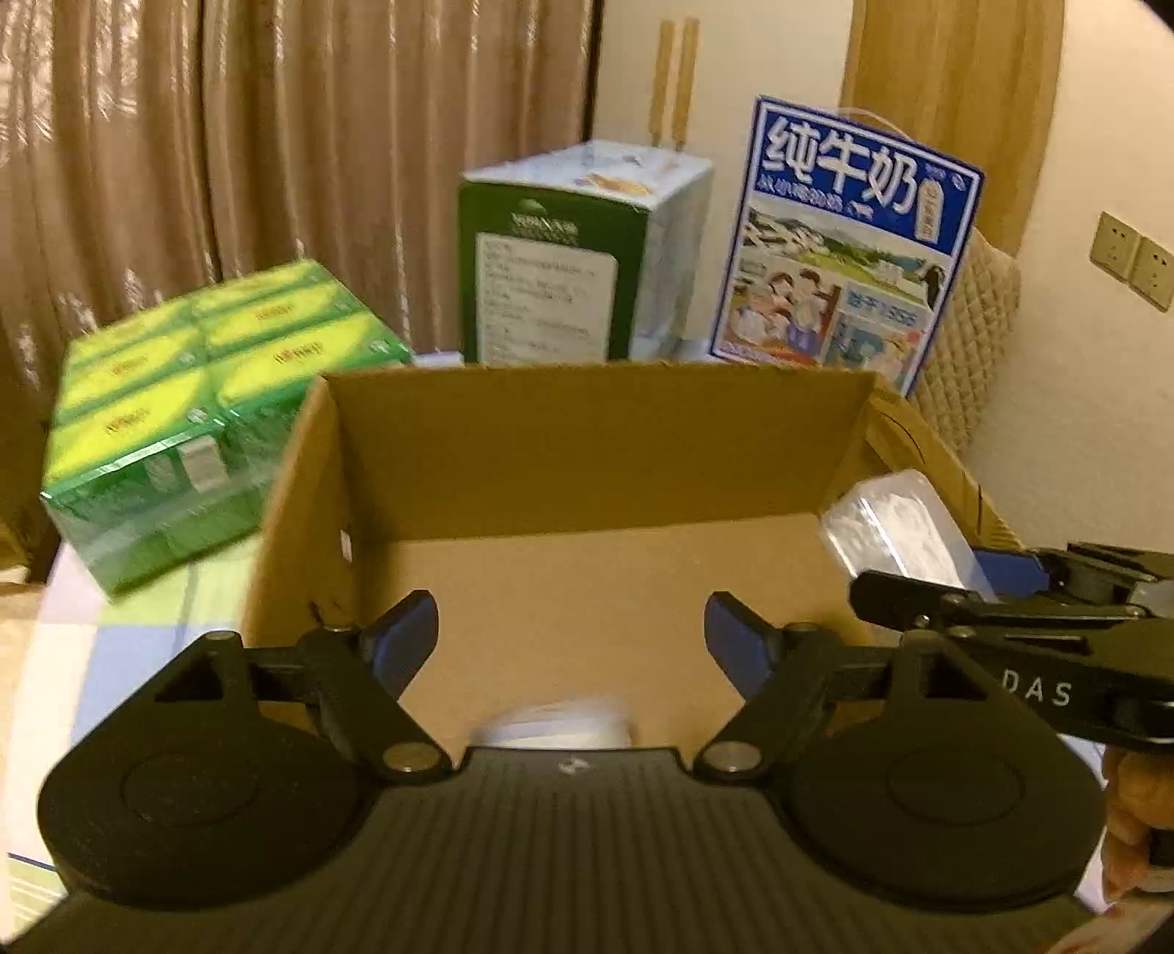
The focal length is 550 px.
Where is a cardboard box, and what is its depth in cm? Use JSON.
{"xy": [572, 514], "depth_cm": 34.5}
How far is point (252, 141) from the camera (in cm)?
87.2
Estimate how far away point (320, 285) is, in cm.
41.5
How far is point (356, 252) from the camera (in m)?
1.151
